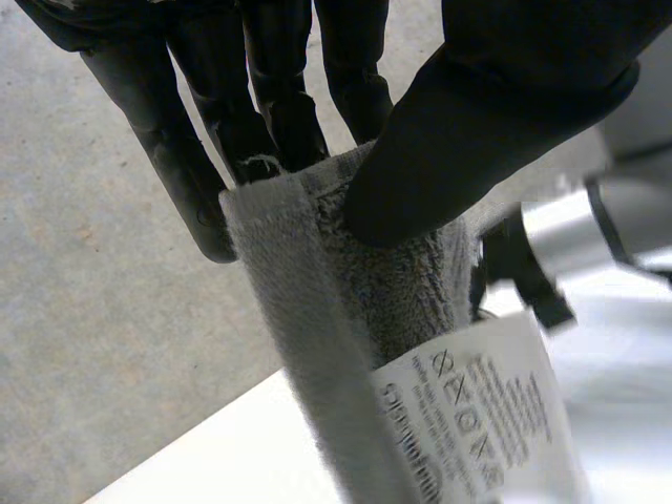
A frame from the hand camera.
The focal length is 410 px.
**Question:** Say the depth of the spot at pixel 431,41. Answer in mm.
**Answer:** 979 mm.

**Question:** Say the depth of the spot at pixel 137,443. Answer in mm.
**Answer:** 752 mm.

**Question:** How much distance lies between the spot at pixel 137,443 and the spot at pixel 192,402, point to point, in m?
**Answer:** 0.116 m.

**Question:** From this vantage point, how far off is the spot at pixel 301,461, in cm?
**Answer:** 59.1 cm.

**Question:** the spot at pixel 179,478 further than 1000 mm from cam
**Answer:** Nope.

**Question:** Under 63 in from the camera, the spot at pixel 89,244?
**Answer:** Yep.

